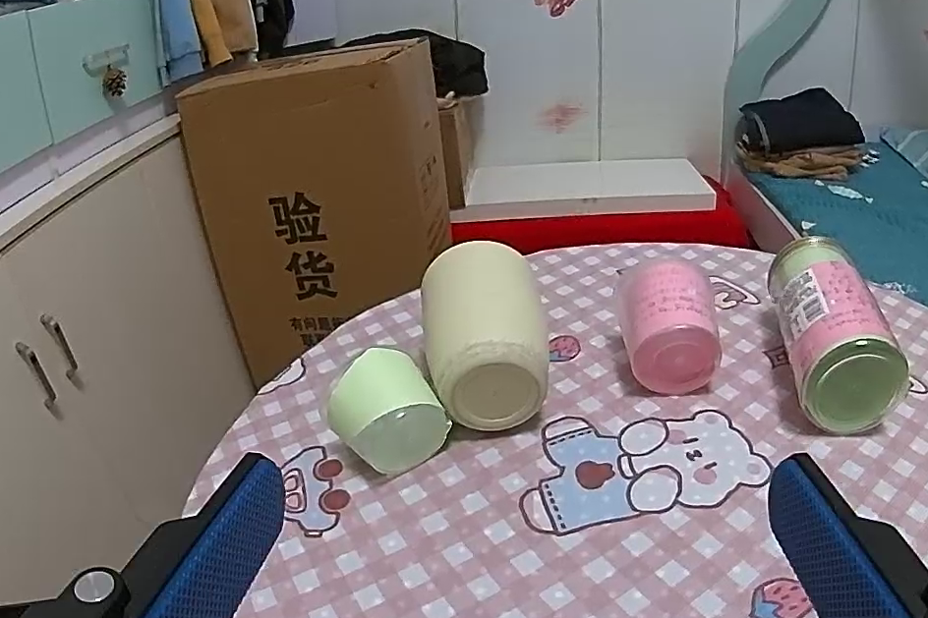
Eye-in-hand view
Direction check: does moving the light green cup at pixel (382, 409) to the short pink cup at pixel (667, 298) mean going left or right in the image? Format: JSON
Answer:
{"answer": "right"}
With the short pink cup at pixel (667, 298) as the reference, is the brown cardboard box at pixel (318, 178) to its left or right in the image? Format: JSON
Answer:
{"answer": "left"}
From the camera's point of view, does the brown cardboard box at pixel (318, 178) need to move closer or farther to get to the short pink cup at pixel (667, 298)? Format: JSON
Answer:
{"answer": "closer"}
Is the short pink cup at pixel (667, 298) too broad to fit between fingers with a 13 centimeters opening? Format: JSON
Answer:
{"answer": false}
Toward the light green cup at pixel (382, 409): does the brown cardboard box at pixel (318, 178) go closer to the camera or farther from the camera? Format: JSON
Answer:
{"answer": "closer"}
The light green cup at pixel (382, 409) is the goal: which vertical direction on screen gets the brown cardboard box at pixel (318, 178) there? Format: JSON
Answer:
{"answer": "down"}
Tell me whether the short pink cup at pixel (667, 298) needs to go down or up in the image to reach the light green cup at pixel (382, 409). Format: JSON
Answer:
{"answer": "down"}
